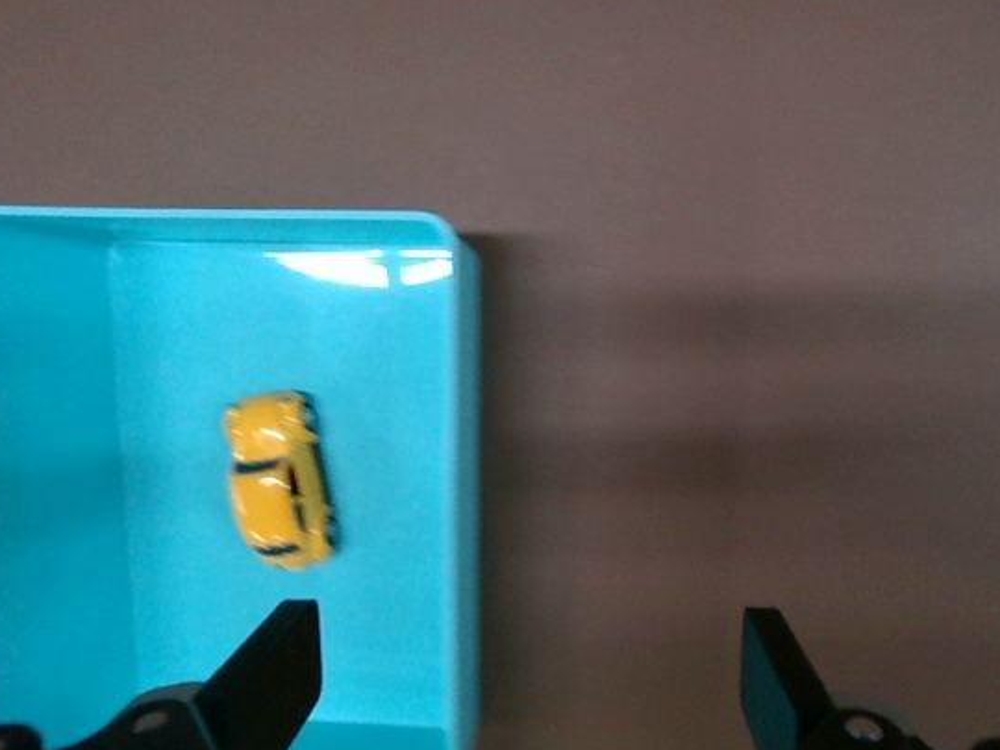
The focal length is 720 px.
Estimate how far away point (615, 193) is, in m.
0.404
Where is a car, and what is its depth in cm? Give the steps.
Location: (280, 482)
Edges: (259, 394), (294, 569)
Size in pixels = √((294 − 259)² + (569 − 394)²) = 178 px
True size ≈ 10.3 cm
Depth = focal length × true size / size in pixels = 720 × 10.3 / 178 = 41.7 cm
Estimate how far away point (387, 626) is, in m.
0.444
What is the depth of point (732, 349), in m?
0.412
